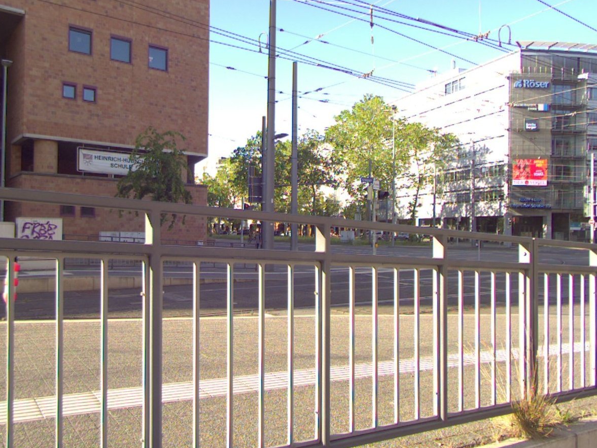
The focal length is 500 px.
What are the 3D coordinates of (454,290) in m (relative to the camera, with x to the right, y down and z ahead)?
(3.55, 1.50, 12.28)

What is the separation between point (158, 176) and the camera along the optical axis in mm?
24518

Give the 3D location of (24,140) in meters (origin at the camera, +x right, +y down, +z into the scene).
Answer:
(-16.60, -4.90, 28.32)

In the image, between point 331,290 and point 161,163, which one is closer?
point 331,290

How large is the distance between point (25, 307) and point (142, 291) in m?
2.76

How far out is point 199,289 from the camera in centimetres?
1073

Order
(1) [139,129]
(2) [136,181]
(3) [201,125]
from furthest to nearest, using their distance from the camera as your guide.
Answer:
(3) [201,125] > (1) [139,129] > (2) [136,181]

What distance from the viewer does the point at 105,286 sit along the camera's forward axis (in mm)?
10915

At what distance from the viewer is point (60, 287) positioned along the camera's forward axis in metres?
10.1

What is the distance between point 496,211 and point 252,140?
3597 cm

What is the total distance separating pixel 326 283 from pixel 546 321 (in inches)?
238

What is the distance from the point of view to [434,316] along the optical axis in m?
6.87

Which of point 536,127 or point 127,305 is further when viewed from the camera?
point 536,127

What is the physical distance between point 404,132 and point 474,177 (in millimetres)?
14964

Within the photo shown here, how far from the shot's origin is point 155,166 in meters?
24.6

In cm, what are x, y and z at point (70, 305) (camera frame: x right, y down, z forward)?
(-398, 136, 826)

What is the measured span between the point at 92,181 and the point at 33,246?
17.3 metres

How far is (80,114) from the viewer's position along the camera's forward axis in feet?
92.3

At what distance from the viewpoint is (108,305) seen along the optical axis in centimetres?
813

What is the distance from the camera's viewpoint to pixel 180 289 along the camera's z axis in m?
10.6

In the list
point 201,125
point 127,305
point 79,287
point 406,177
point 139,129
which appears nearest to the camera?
point 127,305

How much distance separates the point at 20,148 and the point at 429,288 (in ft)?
97.3
